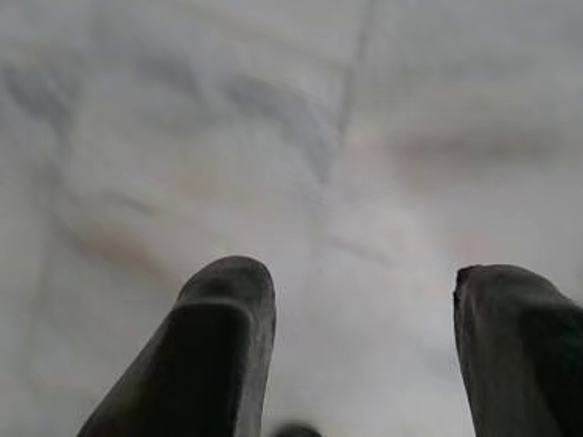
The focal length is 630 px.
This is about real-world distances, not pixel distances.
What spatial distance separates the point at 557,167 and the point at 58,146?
52.8cm

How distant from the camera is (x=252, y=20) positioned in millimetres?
682

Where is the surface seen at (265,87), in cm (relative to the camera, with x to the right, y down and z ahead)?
(-2.8, -13.8, 67.2)

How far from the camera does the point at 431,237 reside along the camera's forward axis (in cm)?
64.7

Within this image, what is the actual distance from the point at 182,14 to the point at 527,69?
0.376 meters

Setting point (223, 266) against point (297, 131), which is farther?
point (297, 131)

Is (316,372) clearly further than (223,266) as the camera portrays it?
Yes

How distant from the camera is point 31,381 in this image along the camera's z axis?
637 mm

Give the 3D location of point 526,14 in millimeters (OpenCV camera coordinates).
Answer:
(255, -221, 673)

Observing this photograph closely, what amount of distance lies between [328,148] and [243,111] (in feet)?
0.324

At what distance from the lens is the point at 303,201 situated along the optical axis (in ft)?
2.146

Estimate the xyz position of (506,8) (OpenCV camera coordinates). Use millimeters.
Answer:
(233, -227, 674)

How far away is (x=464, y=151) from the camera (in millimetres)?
657

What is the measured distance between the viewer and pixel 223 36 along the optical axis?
2.234ft

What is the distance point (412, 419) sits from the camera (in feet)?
2.043

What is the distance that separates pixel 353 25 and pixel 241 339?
2.134ft

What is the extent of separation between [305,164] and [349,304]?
15.3cm

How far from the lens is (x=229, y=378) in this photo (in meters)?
0.063

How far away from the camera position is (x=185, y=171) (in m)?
0.663
